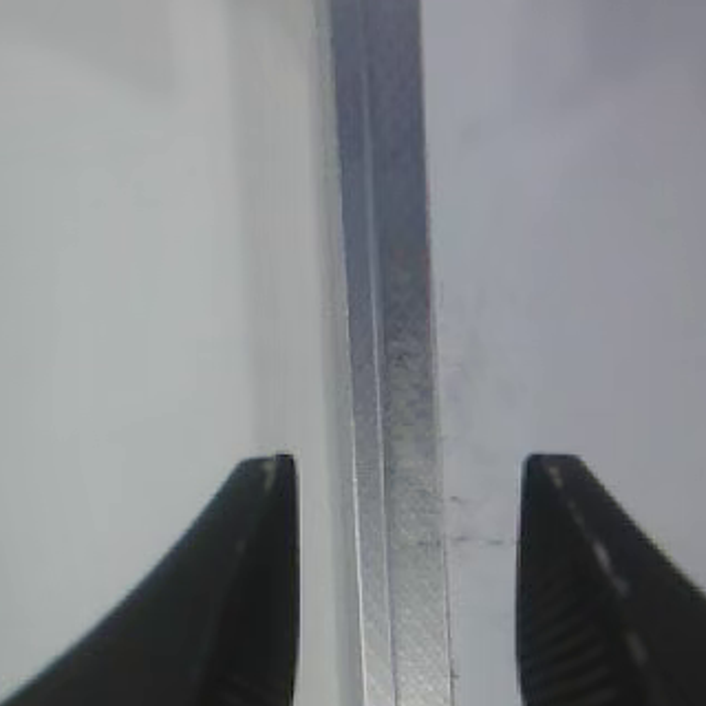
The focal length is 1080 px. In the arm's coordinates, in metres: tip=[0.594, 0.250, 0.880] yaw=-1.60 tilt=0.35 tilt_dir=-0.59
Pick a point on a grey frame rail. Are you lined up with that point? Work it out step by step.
Grey frame rail: at (387, 307)
Spot straight below the gripper: (323, 411)
Error right in the picture ≈ 0.011 m
Error up in the picture ≈ 0.019 m
Picture right, in the arm's axes = (cos(yaw), sin(yaw)) = (cos(-1.60), sin(-1.60)) = (-0.029, -1.000)
Picture up, in the arm's axes = (-sin(yaw), cos(yaw)) = (1.000, -0.029)
Move = error right · picture right + error up · picture up = 0.011 · (-0.029, -1.000) + 0.019 · (1.000, -0.029) = (0.019, -0.012) m
New position = tip + move = (0.594, 0.250) + (0.019, -0.012) = (0.613, 0.238) m
Length of the move = √(0.019² + (-0.012)²) = 0.022 m
Lined up (within 0.02 m)? 0.022 ≥ 0.02, so no
